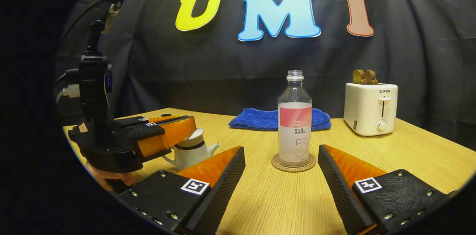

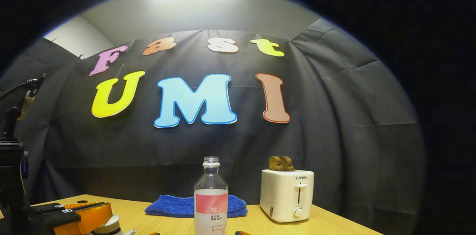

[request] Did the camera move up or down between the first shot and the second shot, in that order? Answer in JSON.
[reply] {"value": "up"}
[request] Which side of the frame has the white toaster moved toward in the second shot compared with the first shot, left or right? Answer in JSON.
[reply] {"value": "left"}
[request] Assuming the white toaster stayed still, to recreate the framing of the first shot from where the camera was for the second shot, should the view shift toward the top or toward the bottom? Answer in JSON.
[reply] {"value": "toward the bottom"}
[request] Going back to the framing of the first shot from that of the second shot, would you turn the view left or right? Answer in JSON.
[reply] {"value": "left"}
